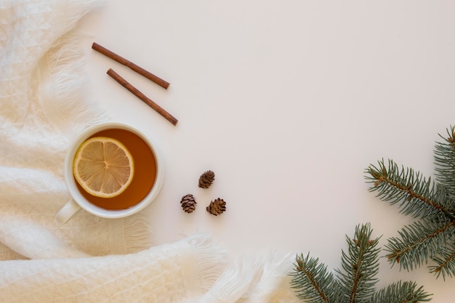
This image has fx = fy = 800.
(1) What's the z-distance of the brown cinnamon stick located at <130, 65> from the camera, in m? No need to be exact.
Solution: About 0.76 m.
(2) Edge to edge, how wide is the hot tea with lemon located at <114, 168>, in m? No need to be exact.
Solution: roughly 0.08 m
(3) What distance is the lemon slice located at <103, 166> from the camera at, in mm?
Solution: Its depth is about 741 mm.
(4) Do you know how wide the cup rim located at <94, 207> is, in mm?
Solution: About 92 mm.
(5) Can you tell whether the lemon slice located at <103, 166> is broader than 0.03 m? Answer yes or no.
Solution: yes
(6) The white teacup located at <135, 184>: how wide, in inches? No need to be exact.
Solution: roughly 3 in
